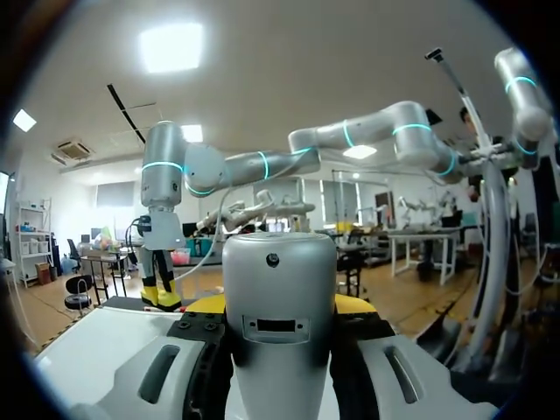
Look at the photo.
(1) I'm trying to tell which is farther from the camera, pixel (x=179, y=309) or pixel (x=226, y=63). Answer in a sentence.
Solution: Looking at pixel (x=179, y=309) and pixel (x=226, y=63), the one further back is pixel (x=226, y=63).
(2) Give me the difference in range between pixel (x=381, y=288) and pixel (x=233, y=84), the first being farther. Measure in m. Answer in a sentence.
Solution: The depth of pixel (x=381, y=288) minus the depth of pixel (x=233, y=84) comes out to 0.57 m.
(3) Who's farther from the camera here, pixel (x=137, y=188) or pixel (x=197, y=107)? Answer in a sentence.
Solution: Looking at pixel (x=137, y=188) and pixel (x=197, y=107), the one further back is pixel (x=137, y=188).
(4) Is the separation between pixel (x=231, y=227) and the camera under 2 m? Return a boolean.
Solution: true
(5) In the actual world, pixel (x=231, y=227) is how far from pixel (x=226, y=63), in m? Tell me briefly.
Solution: The Euclidean distance from pixel (x=231, y=227) to pixel (x=226, y=63) measures 1.69 m.
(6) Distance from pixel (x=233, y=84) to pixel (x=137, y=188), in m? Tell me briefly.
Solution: distance from pixel (x=137, y=188) to pixel (x=233, y=84) is roughly 3.64 m
